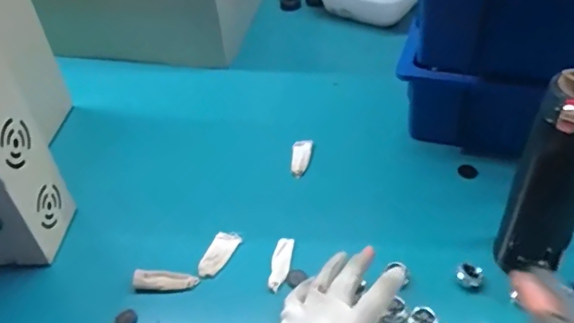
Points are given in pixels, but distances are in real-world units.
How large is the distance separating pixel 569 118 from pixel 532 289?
127mm

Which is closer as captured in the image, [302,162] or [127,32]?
[302,162]

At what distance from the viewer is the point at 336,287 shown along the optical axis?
1.529ft

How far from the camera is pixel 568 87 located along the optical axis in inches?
15.88

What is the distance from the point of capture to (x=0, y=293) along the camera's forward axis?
0.57m

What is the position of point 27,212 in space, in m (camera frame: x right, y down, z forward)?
(-0.257, 0.051, 0.522)

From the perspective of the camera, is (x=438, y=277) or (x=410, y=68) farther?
(x=410, y=68)

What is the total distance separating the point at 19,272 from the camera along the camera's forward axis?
0.57 meters

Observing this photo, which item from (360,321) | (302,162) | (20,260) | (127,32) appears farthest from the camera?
(127,32)

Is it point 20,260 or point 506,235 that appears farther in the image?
point 20,260

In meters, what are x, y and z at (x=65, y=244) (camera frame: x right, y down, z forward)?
(-0.246, 0.092, 0.585)

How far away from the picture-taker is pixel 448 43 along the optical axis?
1.839 feet

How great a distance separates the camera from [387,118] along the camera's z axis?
72.0 cm

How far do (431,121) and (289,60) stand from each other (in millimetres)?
271

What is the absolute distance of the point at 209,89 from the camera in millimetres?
782

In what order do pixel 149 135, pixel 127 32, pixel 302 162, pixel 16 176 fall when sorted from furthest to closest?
pixel 127 32 → pixel 149 135 → pixel 302 162 → pixel 16 176

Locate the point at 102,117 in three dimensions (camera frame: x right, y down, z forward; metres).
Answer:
(-0.270, -0.065, 0.772)

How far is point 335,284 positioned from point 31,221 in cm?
31.2

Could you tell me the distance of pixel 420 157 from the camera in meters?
0.67

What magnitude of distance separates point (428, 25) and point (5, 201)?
0.46m

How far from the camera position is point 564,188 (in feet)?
1.47

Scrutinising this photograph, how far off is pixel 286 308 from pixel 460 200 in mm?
246

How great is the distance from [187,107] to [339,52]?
26.2cm
